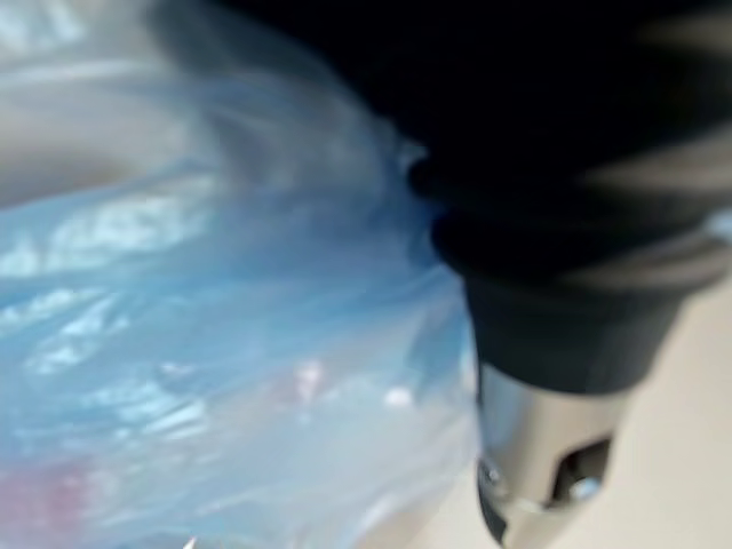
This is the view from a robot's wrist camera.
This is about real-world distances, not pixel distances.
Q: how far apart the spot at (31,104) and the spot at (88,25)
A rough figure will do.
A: 5 cm
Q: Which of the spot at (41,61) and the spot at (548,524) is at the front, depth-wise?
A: The spot at (41,61)
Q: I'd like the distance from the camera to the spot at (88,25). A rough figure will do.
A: 18 cm
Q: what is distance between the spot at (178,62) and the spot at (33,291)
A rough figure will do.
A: 16 cm
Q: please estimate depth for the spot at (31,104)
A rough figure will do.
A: 19 cm
